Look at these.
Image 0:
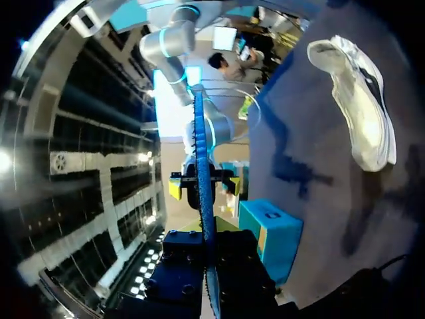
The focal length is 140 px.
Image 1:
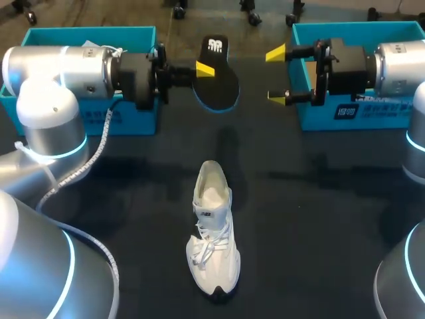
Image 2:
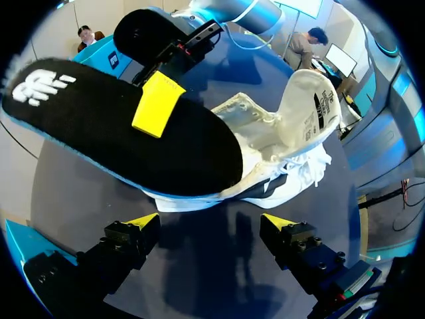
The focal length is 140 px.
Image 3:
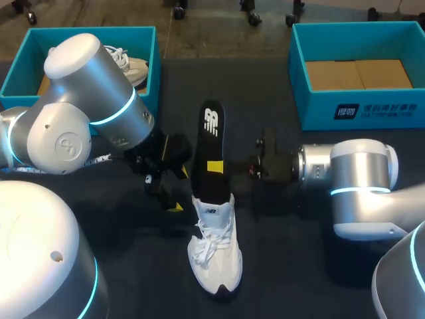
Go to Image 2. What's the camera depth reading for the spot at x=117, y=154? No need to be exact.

6 cm

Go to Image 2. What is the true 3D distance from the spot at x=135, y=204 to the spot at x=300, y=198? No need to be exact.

27 cm

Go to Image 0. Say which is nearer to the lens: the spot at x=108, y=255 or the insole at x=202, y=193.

the insole at x=202, y=193

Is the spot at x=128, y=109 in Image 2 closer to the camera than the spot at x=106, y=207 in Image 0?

yes

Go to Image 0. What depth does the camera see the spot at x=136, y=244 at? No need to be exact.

475 cm

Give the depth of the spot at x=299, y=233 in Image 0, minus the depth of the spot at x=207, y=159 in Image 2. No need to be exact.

25 cm

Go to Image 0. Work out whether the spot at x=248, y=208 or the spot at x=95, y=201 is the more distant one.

the spot at x=95, y=201

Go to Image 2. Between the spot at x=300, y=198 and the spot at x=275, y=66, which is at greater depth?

the spot at x=275, y=66

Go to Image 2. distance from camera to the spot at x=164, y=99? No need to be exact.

8 cm

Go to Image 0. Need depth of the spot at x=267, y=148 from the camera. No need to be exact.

69 cm

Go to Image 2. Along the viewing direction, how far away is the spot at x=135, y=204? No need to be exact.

18 cm

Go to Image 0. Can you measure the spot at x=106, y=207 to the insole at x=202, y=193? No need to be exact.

507 cm

